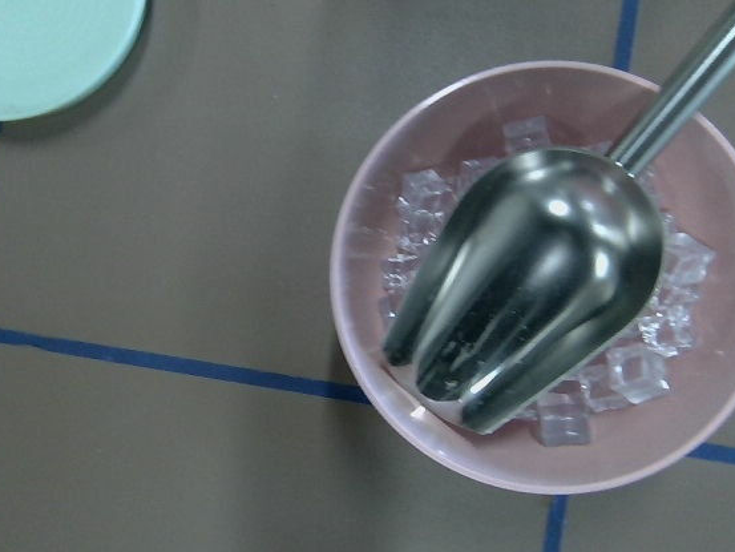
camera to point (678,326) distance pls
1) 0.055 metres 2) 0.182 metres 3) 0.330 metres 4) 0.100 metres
3
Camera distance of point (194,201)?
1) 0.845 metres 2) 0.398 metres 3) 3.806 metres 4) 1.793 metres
2
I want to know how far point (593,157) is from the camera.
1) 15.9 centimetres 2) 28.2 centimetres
2
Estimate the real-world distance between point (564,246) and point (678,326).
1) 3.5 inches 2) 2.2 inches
1
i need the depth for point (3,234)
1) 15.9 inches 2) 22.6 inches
1
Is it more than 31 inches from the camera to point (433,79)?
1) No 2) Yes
1
